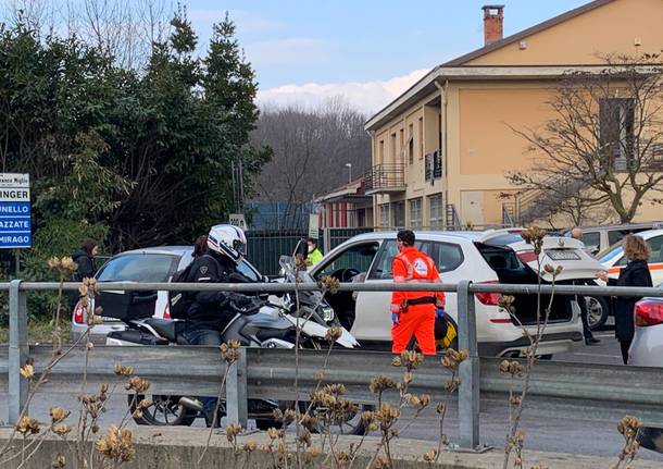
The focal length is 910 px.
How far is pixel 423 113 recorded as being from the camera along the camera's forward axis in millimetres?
38156

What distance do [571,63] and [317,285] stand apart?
104ft

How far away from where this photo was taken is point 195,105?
71.1ft

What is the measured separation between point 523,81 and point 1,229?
22.8 metres

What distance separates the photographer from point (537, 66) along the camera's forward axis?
33.5m

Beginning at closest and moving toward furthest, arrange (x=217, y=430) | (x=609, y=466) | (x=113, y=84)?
(x=609, y=466) → (x=217, y=430) → (x=113, y=84)

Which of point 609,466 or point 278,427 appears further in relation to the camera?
point 278,427

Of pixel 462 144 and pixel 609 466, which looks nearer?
pixel 609 466

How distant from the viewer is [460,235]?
10602 mm

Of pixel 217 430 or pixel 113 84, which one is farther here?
pixel 113 84

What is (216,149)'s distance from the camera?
2225 cm

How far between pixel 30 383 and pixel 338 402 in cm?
304

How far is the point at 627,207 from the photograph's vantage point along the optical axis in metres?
32.3

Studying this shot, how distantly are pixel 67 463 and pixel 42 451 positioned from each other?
179mm

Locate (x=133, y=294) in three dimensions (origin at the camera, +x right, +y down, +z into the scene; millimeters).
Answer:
(-1988, 599, 9148)

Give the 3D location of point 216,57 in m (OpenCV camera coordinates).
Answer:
(-3.85, -5.95, 30.66)

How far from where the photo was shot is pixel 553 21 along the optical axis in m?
34.5

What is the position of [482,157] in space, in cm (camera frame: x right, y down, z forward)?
(566, -290, 3434)

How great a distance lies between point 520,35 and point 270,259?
1429 cm

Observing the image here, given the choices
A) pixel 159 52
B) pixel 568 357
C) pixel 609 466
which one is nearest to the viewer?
pixel 609 466

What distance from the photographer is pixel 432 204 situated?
3791 centimetres

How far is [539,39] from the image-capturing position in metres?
34.5

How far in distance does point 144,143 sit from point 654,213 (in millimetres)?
19867
